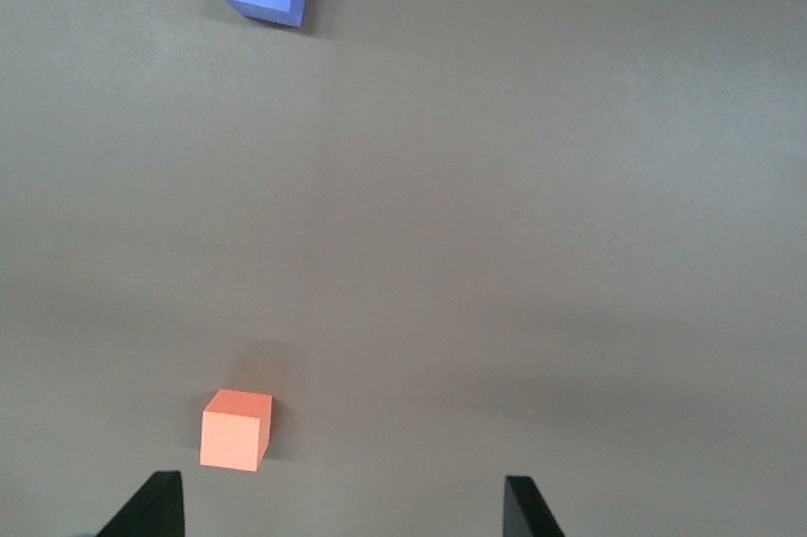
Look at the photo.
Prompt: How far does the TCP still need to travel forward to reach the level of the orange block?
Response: 15.4 in.

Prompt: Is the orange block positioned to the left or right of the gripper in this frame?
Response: Left.

